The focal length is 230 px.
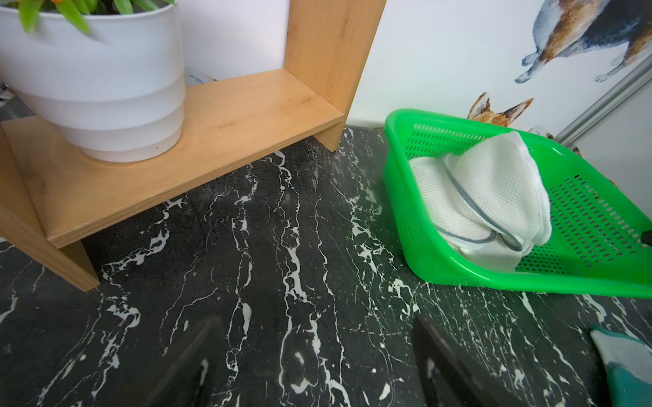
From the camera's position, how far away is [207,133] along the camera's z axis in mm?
263

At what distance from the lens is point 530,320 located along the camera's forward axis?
0.297 m

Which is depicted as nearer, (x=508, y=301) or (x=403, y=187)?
(x=403, y=187)

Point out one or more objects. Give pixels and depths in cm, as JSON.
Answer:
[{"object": "bag", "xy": [493, 197], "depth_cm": 29.2}]

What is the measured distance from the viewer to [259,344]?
219 mm

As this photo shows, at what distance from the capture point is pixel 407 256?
0.969ft

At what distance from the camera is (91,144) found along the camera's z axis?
0.604ft

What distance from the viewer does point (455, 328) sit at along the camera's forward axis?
10.61 inches

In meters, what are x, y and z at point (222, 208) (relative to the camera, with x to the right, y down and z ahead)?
(-0.125, 0.012, 0.296)

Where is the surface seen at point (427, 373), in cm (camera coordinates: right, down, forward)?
(4.2, 6.3, 8.7)

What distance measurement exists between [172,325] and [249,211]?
138 millimetres

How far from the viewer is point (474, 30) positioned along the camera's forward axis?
0.407 m

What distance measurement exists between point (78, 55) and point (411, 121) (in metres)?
0.372

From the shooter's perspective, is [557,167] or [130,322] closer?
[130,322]

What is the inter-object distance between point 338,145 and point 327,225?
17.3 centimetres

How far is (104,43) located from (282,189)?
22.7 centimetres

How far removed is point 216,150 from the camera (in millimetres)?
250

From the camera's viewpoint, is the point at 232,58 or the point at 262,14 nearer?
the point at 262,14
